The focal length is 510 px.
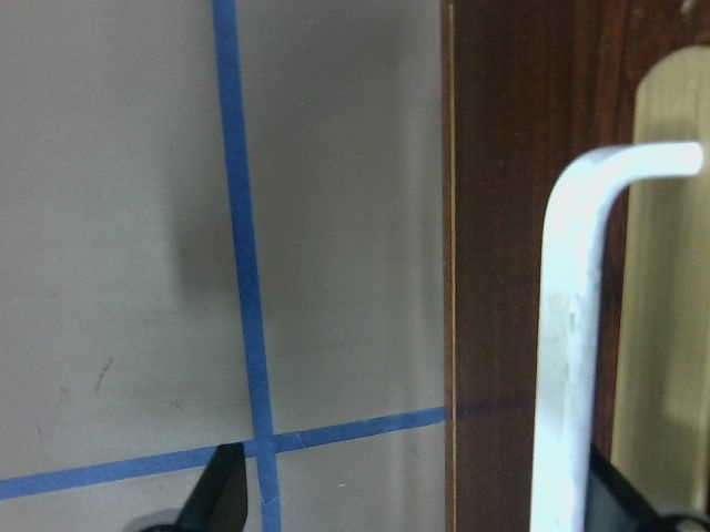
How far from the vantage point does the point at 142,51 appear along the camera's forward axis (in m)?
0.221

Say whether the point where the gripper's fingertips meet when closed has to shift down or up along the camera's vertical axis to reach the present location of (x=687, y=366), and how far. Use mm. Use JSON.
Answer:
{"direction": "up", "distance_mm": 33}

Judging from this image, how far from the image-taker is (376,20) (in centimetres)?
24.4

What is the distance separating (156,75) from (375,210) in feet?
0.383

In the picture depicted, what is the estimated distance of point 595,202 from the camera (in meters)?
0.124

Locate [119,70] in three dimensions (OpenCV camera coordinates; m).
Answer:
(-0.102, -0.085, 0.220)

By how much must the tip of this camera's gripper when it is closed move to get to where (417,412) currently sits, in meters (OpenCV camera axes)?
(0.021, 0.024, 0.129)

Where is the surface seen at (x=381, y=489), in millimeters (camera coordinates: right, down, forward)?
(13, 125, 292)

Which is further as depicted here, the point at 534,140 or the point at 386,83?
the point at 386,83

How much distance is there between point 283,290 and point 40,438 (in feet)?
0.429

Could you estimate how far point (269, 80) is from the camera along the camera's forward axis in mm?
236

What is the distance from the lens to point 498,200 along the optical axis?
0.219m

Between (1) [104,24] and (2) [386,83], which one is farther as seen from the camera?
(2) [386,83]

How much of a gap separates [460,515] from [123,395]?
0.191 meters

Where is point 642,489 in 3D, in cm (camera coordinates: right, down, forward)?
(8.2, 6.4, 14.8)

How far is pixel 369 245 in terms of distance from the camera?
26.4 cm

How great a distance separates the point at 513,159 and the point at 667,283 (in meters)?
0.088

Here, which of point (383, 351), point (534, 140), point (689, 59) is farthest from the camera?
point (383, 351)

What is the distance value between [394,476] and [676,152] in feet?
0.757

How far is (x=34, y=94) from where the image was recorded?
0.698 ft

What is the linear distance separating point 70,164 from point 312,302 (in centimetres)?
12.5

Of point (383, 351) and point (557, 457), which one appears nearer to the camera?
point (557, 457)

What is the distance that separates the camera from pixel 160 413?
0.251m

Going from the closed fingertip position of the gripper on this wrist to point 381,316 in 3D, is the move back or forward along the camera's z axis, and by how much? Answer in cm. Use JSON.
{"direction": "forward", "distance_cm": 11.2}

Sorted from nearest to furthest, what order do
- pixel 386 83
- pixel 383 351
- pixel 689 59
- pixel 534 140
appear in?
pixel 689 59 < pixel 534 140 < pixel 386 83 < pixel 383 351

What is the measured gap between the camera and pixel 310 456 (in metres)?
0.276

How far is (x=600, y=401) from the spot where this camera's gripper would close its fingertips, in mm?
66
